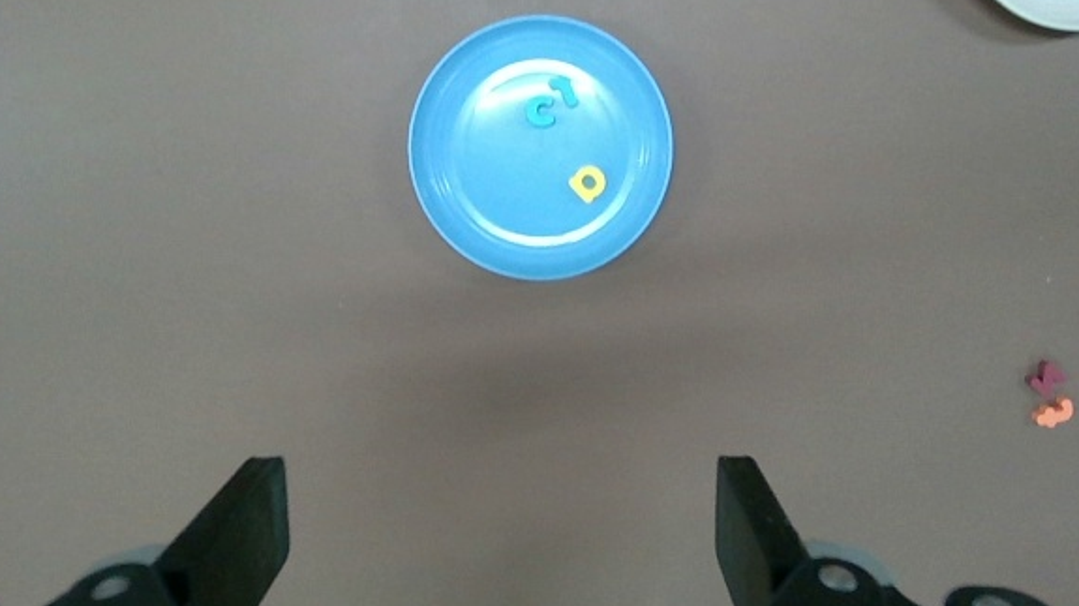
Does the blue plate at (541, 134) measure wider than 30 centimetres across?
no
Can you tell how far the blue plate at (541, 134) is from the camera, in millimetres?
560 millimetres
